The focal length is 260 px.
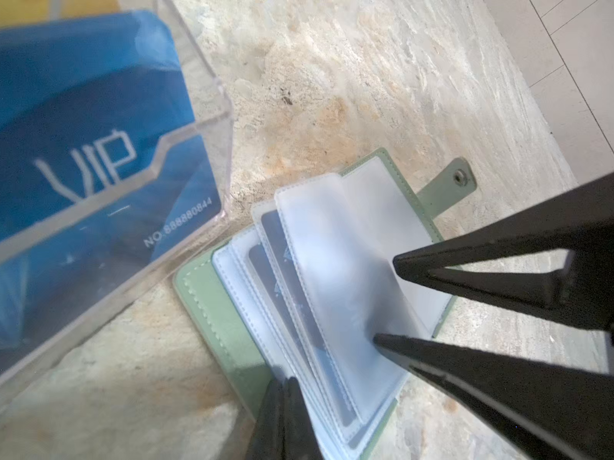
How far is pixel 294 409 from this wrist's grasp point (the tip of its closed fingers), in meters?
0.020

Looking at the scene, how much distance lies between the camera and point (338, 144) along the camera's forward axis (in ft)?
0.554

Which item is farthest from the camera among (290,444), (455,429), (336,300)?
(455,429)

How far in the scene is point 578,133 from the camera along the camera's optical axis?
1.822ft

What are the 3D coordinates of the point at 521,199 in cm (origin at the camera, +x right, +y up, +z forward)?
(24.4, 3.2, 32.5)

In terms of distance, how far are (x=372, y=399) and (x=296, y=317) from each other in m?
0.048

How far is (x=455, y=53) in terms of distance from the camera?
14.22 inches

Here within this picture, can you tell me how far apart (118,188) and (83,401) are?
0.059 metres

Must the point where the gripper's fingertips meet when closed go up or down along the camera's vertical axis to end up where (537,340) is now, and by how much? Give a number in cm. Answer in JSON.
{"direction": "down", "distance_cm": 3.2}

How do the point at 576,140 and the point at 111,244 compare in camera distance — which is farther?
the point at 576,140

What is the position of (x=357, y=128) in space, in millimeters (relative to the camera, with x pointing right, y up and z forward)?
(34, 65, 186)

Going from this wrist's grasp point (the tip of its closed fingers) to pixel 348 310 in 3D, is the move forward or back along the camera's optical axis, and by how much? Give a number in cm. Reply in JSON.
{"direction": "forward", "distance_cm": 2.2}

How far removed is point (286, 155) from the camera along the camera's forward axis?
14.0cm

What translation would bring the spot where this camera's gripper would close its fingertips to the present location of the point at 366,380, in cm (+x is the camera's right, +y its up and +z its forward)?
(3.5, -0.4, 1.8)

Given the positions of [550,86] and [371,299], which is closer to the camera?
[371,299]

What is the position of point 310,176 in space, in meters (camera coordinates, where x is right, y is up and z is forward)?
(0.001, 0.027, 0.146)

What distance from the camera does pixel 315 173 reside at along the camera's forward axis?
149 millimetres

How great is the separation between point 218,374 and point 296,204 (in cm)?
6.9

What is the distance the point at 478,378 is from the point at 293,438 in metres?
0.056

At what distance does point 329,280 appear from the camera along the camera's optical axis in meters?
0.111

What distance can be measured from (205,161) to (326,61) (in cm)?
15.1

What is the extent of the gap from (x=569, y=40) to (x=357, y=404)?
2.437ft

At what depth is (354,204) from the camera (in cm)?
14.3

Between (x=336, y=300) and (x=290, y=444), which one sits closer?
(x=290, y=444)

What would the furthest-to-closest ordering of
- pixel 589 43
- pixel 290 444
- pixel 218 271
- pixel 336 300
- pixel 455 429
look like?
1. pixel 589 43
2. pixel 455 429
3. pixel 336 300
4. pixel 218 271
5. pixel 290 444

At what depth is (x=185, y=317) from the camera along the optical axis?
88mm

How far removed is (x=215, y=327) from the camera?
0.085 m
